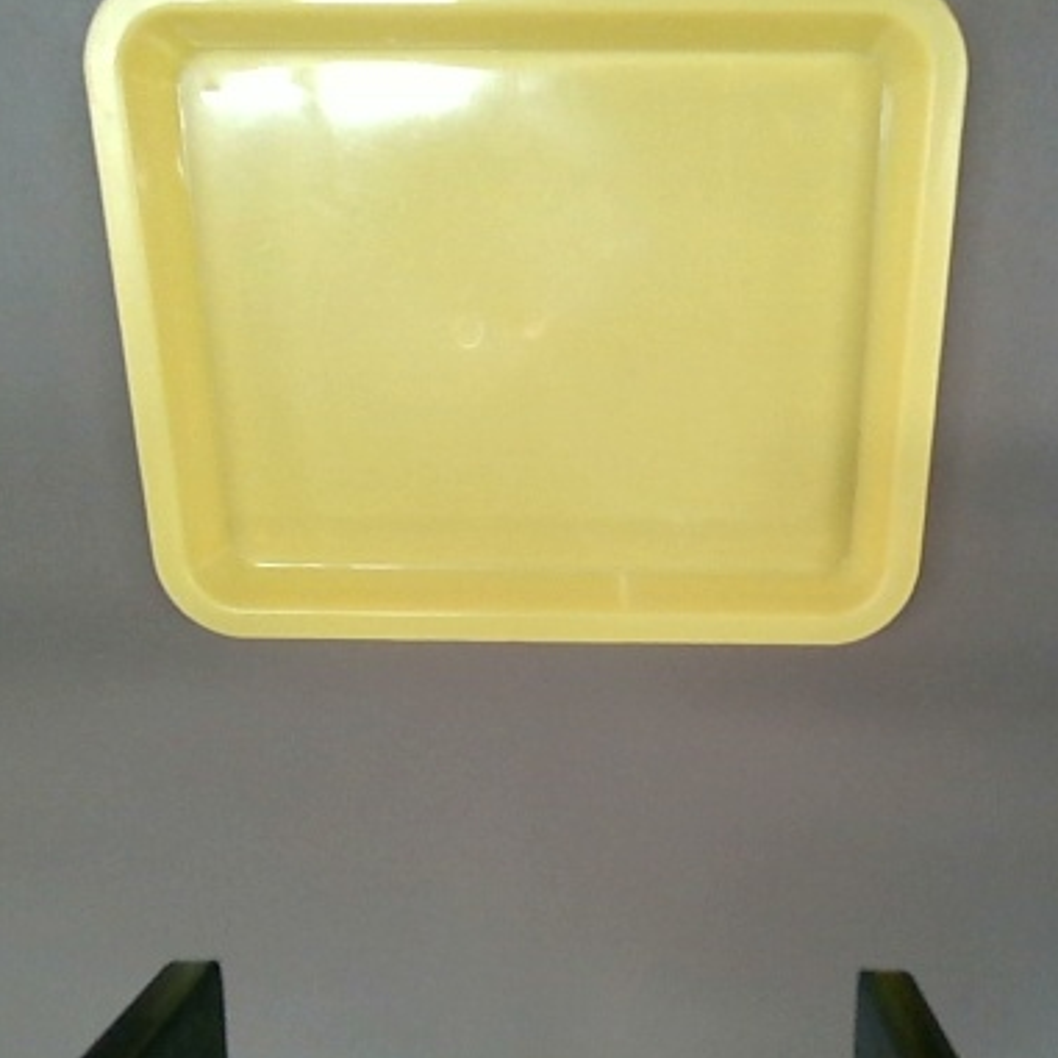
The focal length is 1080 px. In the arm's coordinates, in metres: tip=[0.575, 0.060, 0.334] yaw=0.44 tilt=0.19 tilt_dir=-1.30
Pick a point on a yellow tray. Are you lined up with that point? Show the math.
Yellow tray: at (531, 281)
Where the gripper would land: (613, 505)
Offset right in the image: about -0.034 m
Offset up in the image: about 0.098 m
Image right, in the arm's axes = (cos(yaw), sin(yaw)) = (cos(0.44), sin(0.44)) = (0.905, 0.426)
Image up, in the arm's axes = (-sin(yaw), cos(yaw)) = (-0.426, 0.905)
Move = offset right * image right + offset up * image up = -0.034 * (0.905, 0.426) + 0.098 * (-0.426, 0.905) = (-0.073, 0.074) m
Target = tip + move = (0.575, 0.060) + (-0.073, 0.074) = (0.502, 0.134) m
Length of the move = sqrt((-0.073)^2 + 0.074^2) = 0.104 m
Lined up (within 0.02 m)? 0.104 >= 0.02, so no
